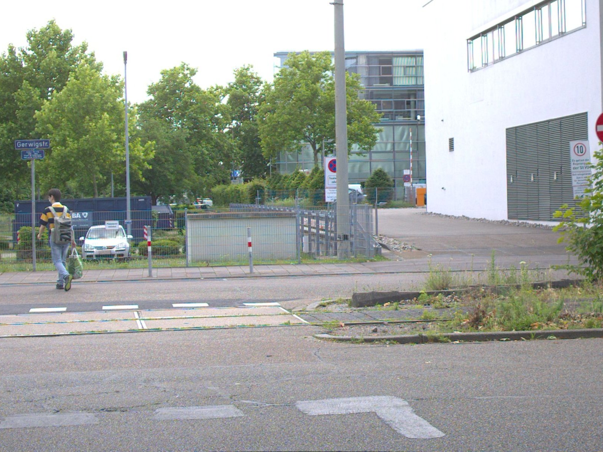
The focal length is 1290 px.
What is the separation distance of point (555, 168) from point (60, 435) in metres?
36.2

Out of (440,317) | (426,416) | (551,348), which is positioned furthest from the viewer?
(440,317)

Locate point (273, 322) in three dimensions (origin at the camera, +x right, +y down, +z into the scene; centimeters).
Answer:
(-35, 119, 1603)

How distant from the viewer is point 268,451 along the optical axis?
25.1 ft

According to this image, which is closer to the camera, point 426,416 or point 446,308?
point 426,416

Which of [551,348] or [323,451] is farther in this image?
[551,348]

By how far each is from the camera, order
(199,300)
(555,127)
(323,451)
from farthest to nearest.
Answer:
(555,127) > (199,300) > (323,451)

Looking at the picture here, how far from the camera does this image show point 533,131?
4528 cm

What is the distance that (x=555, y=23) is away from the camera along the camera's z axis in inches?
1689

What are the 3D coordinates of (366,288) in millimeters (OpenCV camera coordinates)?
(1102, 1067, 22044)

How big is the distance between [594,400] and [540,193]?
3573cm

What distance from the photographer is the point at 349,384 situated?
10.2 meters

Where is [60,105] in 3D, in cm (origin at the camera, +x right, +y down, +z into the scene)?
(-1286, -640, 6889)

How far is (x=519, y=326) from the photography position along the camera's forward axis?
46.1 ft

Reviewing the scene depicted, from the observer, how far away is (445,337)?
42.9ft

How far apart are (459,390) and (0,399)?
3511 mm

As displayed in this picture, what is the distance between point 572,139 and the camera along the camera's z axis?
134 feet

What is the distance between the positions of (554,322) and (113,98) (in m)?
55.5

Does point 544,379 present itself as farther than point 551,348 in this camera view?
No

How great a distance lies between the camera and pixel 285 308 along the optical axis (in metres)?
17.9

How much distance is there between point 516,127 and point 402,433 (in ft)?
131

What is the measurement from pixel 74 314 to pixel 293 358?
6498 millimetres

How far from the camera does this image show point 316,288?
2219 centimetres
